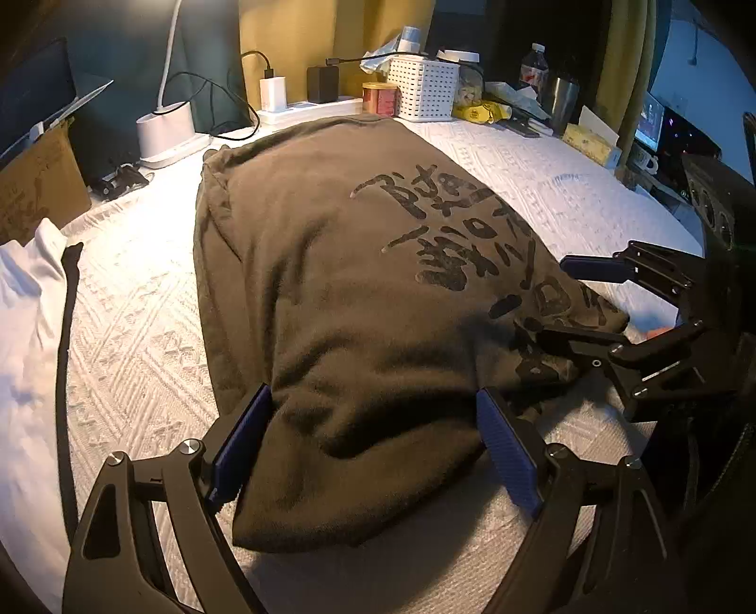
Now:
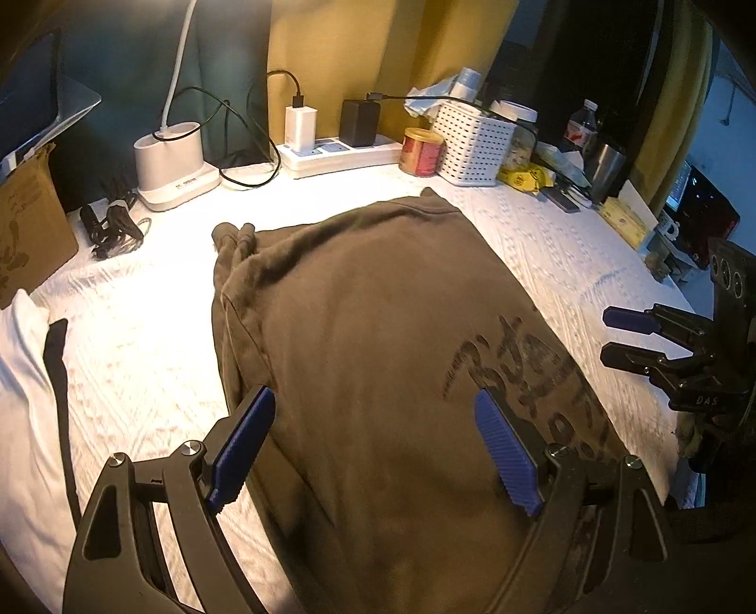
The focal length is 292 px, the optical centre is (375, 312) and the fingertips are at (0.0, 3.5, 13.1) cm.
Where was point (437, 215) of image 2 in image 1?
[373, 122]
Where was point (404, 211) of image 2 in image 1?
[342, 121]
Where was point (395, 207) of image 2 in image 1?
[334, 119]
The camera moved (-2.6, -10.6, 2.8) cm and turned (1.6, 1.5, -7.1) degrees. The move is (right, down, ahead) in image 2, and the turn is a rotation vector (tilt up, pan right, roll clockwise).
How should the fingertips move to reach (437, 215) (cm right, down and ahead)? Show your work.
Match in image 1: (373, 122)
Lens distortion: too large to triangulate
Depth by eye ≈ 25.5 cm
Right of the camera ≈ 5.8 cm
Down from the camera ≈ -9.0 cm
Offset = (right, down, depth) − fingertips = (5.8, -9.0, 25.5) − (0.0, 3.5, 13.1) = (5.8, -12.5, 12.4) cm
Would the fingertips close on that exact spot? no
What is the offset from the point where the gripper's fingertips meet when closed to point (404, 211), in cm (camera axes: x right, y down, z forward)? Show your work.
Match in image 1: (342, 121)
Lens distortion: too large to triangulate
Depth by eye ≈ 24.1 cm
Right of the camera ≈ 2.5 cm
Down from the camera ≈ -8.8 cm
Offset = (right, down, depth) − fingertips = (2.5, -8.8, 24.1) − (0.0, 3.5, 13.1) = (2.5, -12.3, 11.0) cm
Would the fingertips close on that exact spot? no
